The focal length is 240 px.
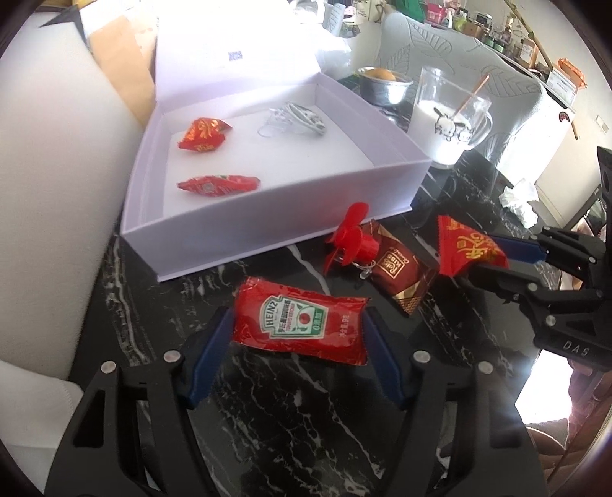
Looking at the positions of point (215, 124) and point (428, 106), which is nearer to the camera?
point (428, 106)

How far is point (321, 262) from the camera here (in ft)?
0.560

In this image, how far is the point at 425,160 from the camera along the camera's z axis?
0.151 m

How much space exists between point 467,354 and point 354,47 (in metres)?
0.752

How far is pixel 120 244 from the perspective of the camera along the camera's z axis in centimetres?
17.3

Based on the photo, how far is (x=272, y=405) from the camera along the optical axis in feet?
0.383

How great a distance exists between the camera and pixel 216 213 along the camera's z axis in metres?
0.126

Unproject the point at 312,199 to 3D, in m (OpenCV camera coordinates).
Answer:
(0.010, -0.029, 0.145)

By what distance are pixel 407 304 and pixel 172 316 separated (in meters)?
0.165

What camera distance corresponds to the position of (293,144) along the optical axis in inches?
9.59

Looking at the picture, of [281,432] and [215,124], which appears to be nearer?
[281,432]

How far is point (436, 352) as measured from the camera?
0.133 metres

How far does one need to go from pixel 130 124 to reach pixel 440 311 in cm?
39.7

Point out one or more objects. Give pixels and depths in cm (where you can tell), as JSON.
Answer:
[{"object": "red Heinz ketchup packet", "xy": [300, 319], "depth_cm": 11.5}, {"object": "metal bowl", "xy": [384, 86], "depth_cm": 28.2}, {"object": "coiled white cable", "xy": [295, 119]}, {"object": "open white box", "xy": [268, 226], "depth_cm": 15.3}, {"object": "red toy fan", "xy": [350, 237], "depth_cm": 14.0}, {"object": "brown snack packet", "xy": [398, 272], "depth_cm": 15.5}]

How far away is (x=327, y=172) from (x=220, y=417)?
0.726ft

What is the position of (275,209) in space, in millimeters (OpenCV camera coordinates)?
(-13, -22, 142)

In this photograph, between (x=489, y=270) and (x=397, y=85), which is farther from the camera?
(x=397, y=85)

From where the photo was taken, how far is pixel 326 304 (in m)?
0.119
